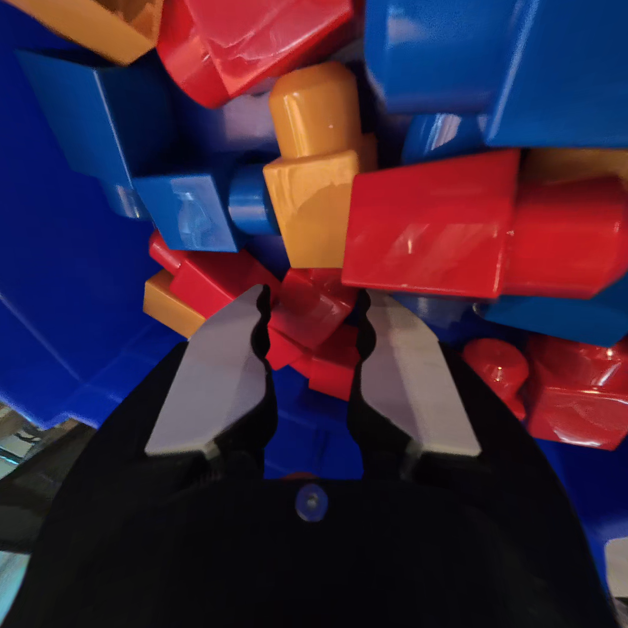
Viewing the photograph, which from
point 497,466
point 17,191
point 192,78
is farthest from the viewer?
point 17,191

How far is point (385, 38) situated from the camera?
0.040 meters

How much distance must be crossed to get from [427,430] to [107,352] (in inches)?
7.13

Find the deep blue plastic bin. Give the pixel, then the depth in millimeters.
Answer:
[39,230], 112 millimeters

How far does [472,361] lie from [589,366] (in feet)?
0.124

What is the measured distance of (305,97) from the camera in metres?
0.072

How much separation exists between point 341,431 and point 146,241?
6.14 inches

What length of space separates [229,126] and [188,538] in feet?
0.440

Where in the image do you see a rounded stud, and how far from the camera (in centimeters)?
[316,115], 7.5 centimeters

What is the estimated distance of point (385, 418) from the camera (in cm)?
6.7

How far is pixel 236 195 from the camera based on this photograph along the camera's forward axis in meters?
0.103

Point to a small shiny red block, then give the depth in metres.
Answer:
(309, 309), 0.128 metres

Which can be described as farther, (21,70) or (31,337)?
(31,337)

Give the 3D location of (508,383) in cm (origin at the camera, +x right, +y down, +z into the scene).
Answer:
(8.4, 3.0, 11.9)

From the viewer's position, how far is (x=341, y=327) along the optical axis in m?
0.164

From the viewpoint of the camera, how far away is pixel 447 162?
0.062 meters

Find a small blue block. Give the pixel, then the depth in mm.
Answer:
(192, 212), 109 mm

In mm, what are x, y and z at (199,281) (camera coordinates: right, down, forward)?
(-56, -16, 135)

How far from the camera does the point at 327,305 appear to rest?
0.406 feet

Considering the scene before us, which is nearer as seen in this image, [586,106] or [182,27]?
[586,106]

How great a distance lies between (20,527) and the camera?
2.114ft
